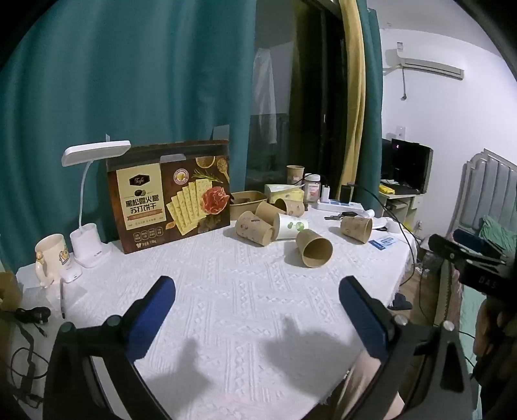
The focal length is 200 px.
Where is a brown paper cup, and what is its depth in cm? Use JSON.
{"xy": [250, 226], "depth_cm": 49.9}
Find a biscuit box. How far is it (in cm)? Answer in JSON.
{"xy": [169, 193], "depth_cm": 46.3}
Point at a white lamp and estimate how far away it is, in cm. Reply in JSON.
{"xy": [90, 251], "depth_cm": 37.4}
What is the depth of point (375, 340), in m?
0.061
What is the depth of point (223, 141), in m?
0.513
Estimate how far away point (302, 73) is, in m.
1.121
